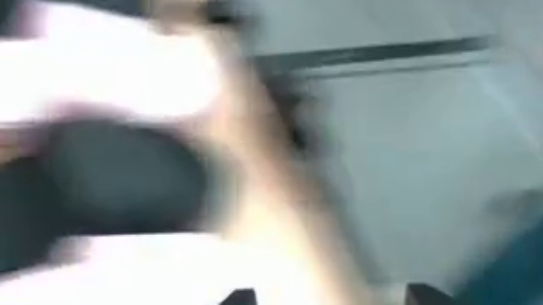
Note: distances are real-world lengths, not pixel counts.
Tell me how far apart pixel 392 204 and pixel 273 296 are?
1101 mm

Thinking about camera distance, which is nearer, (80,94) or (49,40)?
(80,94)

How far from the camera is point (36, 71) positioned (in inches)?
18.10

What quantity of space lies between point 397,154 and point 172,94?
121.4 centimetres

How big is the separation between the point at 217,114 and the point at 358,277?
0.183 meters

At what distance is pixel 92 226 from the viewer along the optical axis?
0.374 m

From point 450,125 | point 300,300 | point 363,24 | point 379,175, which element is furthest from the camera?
point 363,24

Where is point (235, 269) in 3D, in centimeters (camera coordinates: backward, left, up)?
(-41.9, 2.6, -8.5)

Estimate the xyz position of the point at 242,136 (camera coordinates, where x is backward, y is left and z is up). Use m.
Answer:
(-0.512, 0.025, 0.013)

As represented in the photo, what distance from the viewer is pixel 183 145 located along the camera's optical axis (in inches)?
17.83

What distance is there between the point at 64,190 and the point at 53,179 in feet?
0.052

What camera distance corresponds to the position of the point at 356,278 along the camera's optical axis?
1.465 feet

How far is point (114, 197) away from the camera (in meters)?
0.366

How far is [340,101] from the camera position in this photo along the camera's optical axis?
1.671 meters

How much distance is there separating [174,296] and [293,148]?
0.597 ft

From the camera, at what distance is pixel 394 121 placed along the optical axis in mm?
1683

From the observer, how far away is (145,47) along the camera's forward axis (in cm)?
48.3

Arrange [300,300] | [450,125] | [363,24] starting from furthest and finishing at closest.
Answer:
[363,24] > [450,125] > [300,300]

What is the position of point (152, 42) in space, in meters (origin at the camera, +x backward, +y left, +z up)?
(-0.505, 0.100, 0.091)

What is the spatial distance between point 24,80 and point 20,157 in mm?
73

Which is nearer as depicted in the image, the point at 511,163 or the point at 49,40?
the point at 49,40

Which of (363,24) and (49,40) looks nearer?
(49,40)

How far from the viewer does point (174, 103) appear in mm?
470
